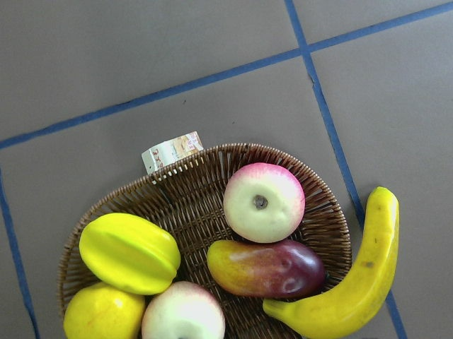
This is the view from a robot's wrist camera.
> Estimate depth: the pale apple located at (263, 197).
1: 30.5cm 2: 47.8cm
1
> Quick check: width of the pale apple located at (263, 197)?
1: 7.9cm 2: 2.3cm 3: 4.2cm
1
